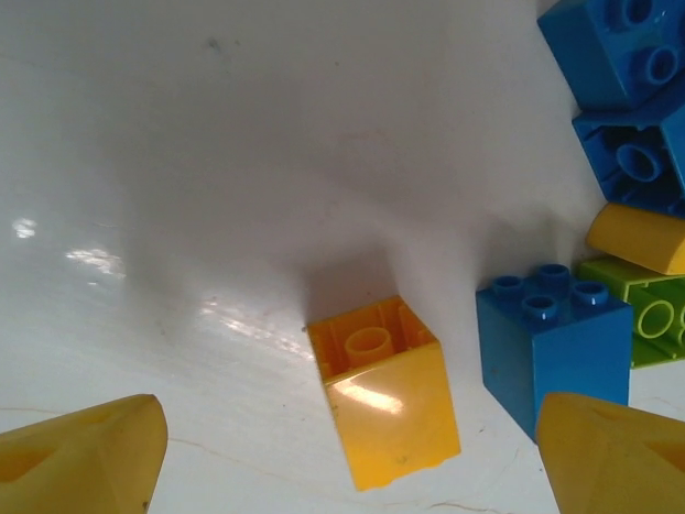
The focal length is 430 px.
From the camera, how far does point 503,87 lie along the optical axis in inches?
4.90

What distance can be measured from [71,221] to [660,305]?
174 millimetres

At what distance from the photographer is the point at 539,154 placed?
133mm

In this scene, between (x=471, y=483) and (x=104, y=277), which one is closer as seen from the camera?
(x=104, y=277)

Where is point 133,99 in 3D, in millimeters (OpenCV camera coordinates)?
(-51, -39, 106)

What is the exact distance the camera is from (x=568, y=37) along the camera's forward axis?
0.375 feet

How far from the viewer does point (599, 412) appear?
3.10 inches

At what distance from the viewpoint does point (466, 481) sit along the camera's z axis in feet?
0.555

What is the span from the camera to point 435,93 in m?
0.121

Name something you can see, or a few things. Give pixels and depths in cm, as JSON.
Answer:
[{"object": "blue brick", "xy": [552, 349], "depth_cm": 11.7}, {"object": "yellow brick", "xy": [387, 393], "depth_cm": 10.9}]

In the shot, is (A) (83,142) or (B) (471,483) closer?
(A) (83,142)

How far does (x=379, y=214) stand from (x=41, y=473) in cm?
9.6

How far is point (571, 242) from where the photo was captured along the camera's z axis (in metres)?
0.145

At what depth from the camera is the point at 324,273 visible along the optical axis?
0.427 feet

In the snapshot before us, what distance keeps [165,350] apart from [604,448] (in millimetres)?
111

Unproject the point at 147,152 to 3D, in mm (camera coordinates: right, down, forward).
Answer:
(-50, -27, 110)

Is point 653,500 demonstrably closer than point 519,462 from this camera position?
Yes

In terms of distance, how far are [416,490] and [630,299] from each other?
103 mm
